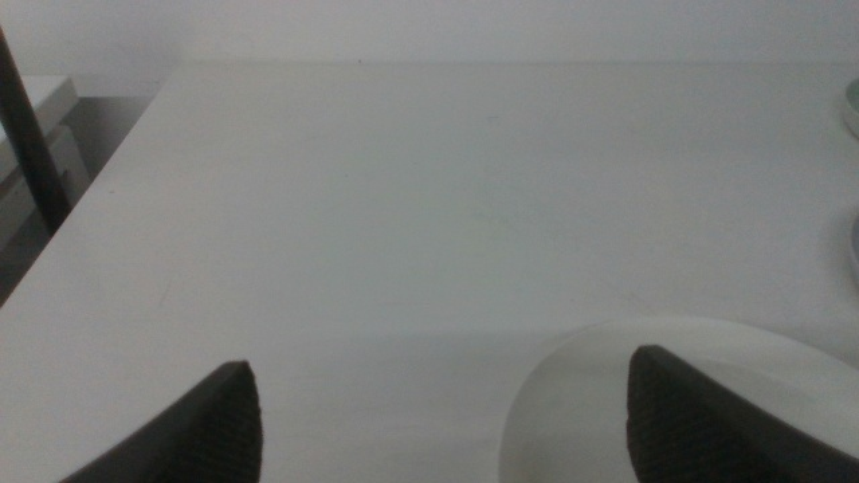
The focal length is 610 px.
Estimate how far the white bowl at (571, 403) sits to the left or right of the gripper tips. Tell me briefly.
Just about 0.061 m right.

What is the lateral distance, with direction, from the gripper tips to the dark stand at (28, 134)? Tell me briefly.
Roughly 0.251 m left for the dark stand at (28, 134).

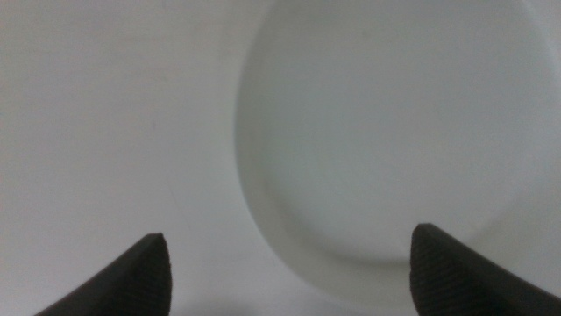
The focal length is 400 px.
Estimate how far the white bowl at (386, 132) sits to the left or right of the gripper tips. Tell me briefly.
Just about 0.047 m right.

